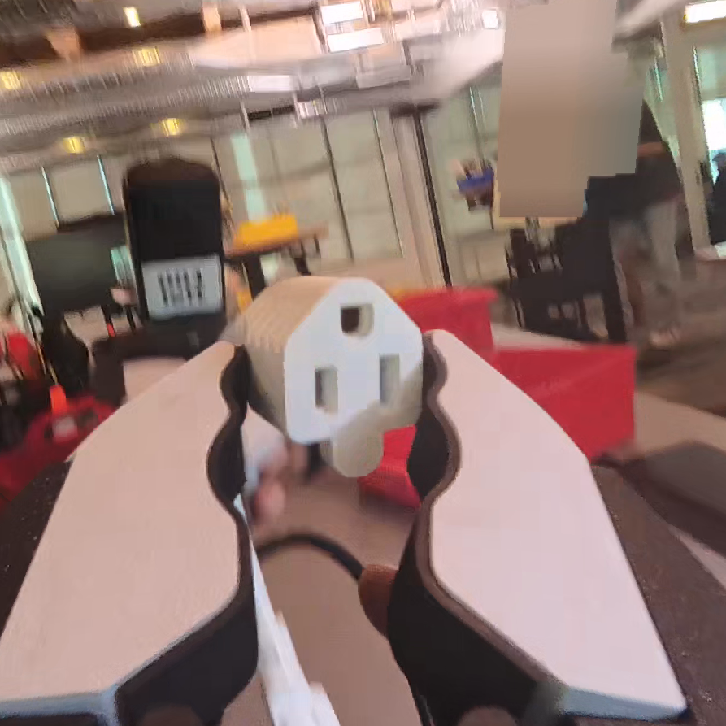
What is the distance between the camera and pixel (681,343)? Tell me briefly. 413.1 centimetres from the camera.
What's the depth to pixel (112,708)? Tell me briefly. 6.4 centimetres or so.
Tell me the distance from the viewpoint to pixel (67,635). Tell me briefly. Close to 6.7 centimetres.
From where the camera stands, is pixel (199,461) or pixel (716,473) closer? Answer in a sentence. Pixel (199,461) sits closer.
